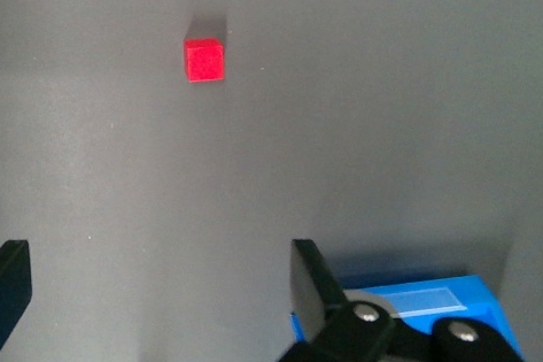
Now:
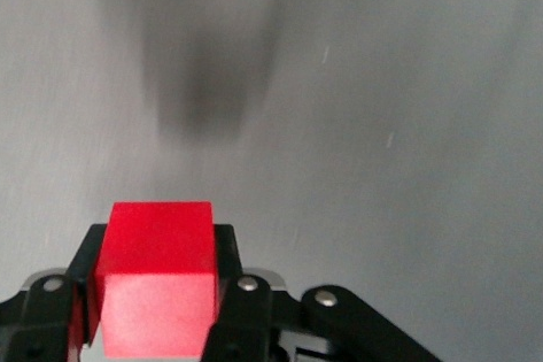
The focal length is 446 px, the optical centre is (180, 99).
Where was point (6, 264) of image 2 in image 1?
[92, 135]
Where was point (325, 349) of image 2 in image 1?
on the gripper
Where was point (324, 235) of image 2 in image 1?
[235, 113]
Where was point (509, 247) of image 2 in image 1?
[319, 117]
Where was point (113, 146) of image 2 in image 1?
[142, 73]
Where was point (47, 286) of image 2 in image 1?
on the gripper
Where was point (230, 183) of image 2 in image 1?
[192, 88]
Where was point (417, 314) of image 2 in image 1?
[285, 156]
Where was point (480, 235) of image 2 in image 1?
[305, 111]
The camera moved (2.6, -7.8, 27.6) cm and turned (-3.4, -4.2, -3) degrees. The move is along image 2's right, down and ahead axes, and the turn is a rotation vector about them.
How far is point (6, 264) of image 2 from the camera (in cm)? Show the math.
In image 1: (92, 135)
Lens distortion: small
Without the rotation = (92, 135) rotated by (3.4, 4.2, 3) degrees = (125, 104)
Disparity in y = 104 - 264 = -160 px
Pixels from centre = 104 - 99 = 5 px
Depth = (focal length * move down - pixels from centre * move ahead) / disparity = (446 * (-7.8) - 5 * 27.6) / (-160) = (-3478.8 - 138) / (-160) = -3616.8 / (-160) = 22.6 cm
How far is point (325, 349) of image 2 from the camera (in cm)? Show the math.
In image 1: it moves with the camera, so can't triangulate
Estimated depth ≈ 10.0 cm
